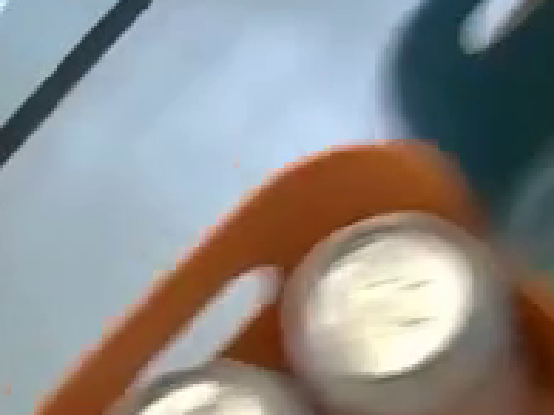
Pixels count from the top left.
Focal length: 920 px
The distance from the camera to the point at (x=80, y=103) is 55.6 centimetres.
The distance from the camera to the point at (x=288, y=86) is 50.5 centimetres.
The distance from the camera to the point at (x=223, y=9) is 55.4 centimetres.
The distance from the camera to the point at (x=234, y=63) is 52.8 centimetres.
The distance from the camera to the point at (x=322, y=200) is 31.7 centimetres.
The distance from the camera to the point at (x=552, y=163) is 42.0 centimetres.
